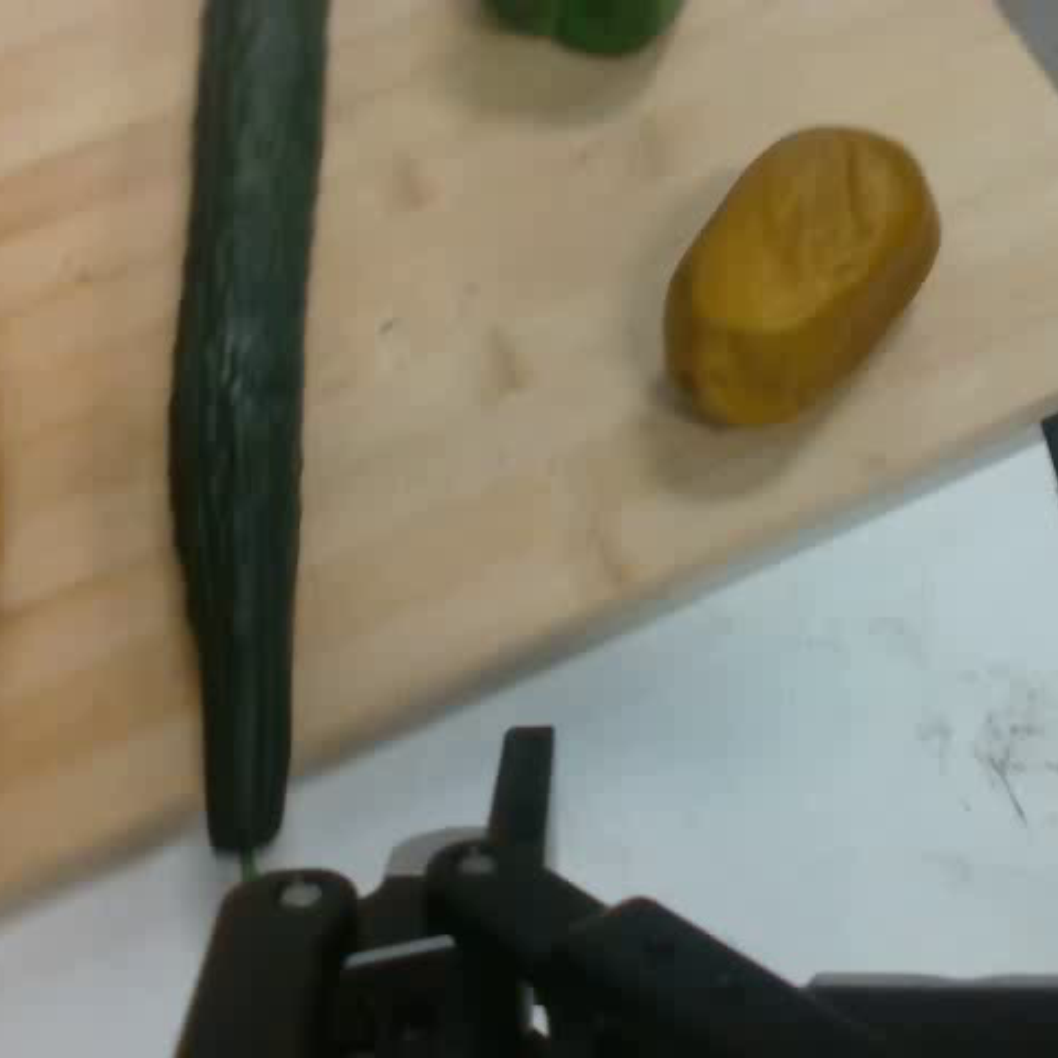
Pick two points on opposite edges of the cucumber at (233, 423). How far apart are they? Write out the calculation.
Physical span ≈ 3.5 cm
Edge pixels: (169, 420), (301, 427)
Apparent span = sqrt((301 - 169)^2 + (427 - 420)^2) = 132 px
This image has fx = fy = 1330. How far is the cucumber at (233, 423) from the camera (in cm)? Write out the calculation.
Distance = focal length * physical span / apparent span = 1330 * 3.5 / 132 = 35.3 cm
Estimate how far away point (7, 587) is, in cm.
37.4
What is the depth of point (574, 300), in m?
0.402
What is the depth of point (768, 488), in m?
0.378
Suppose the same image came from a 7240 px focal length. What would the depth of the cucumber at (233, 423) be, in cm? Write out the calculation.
Distance = focal length * physical span / apparent span = 7240 * 3.5 / 132 = 192.0 cm
